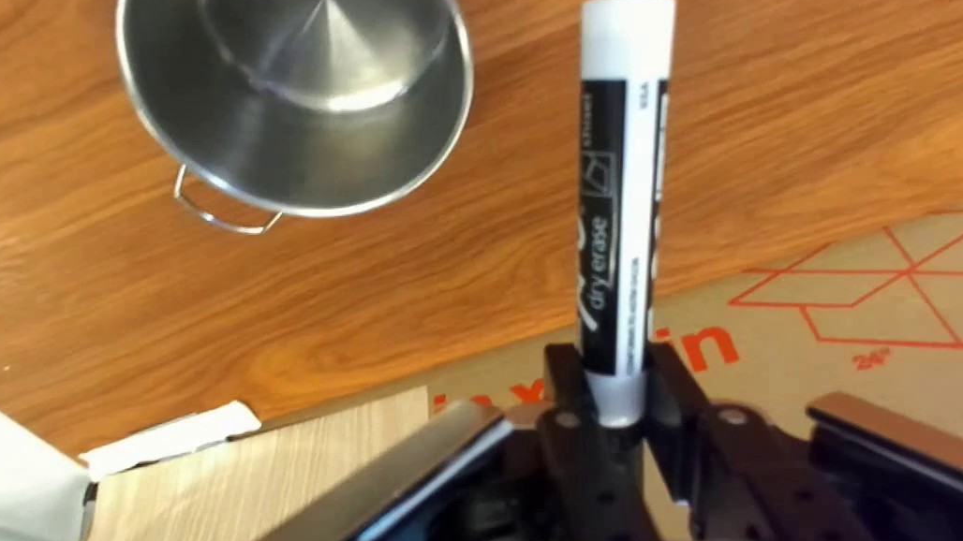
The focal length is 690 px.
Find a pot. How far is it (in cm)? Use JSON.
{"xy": [321, 152], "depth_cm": 24.8}
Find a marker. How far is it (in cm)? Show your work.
Position in the image: (616, 216)
Endpoints: (580, 208), (657, 213)
Size in the image = √((657 - 580)² + (213 - 208)²) = 77 px
True size ≈ 1.6 cm
Distance = focal length · true size / size in the image = 690 · 1.6 / 77 = 14.3 cm
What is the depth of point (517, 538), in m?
0.123
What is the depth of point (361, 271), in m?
0.326
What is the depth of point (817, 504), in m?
0.095
